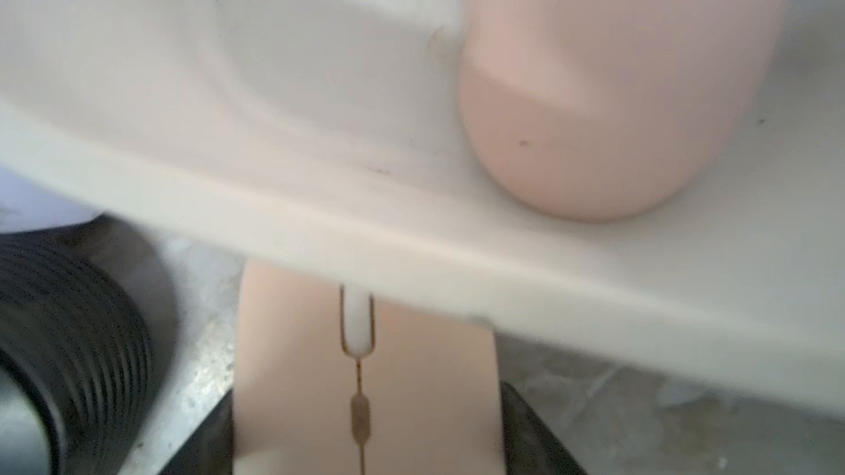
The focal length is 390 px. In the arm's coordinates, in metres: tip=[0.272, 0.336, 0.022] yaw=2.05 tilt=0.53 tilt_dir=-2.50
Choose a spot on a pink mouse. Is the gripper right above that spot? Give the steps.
Pink mouse: at (367, 412)
Going straight down, the gripper lands at: (373, 408)
Offset right in the image ≈ 0.001 m
Offset up in the image ≈ 0.010 m
Image right, in the arm's axes = (cos(yaw), sin(yaw)) = (cos(2.05), sin(2.05)) = (-0.461, 0.887)
Image up, in the arm's axes = (-sin(yaw), cos(yaw)) = (-0.887, -0.461)
Move = offset right * image right + offset up * image up = 0.001 * (-0.461, 0.887) + 0.010 * (-0.887, -0.461) = (-0.009, -0.004) m
New position = tip + move = (0.272, 0.336) + (-0.009, -0.004) = (0.263, 0.332) m
Length of the move = sqrt((-0.009)^2 + (-0.004)^2) = 0.010 m
Lined up (within 0.02 m)? 0.010 < 0.02, so yes
